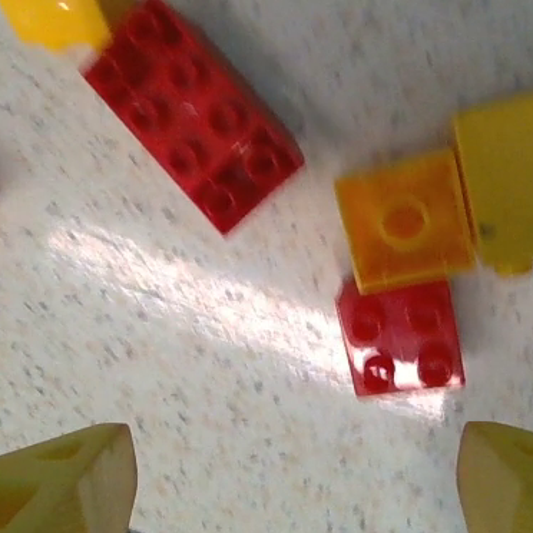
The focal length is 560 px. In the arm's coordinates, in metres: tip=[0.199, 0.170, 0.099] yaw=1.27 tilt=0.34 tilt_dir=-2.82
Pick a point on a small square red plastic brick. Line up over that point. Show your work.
Small square red plastic brick: at (400, 335)
Spot straight below the gripper: (344, 321)
Error right in the picture ~ 0.016 m
Error up in the picture ~ -0.003 m
Picture right, in the arm's axes = (cos(yaw), sin(yaw)) = (cos(1.27), sin(1.27)) = (0.296, 0.955)
Picture up, in the arm's axes = (-sin(yaw), cos(yaw)) = (-0.955, 0.296)
Move = error right * picture right + error up * picture up = 0.016 * (0.296, 0.955) + (-0.003) * (-0.955, 0.296) = (0.008, 0.014) m
Target = tip + move = (0.199, 0.170) + (0.008, 0.014) = (0.207, 0.184) m
Length of the move = sqrt(0.008**2 + 0.014**2) = 0.016 m
Lined up before the move (within 0.02 m)? 0.016 < 0.02, so yes
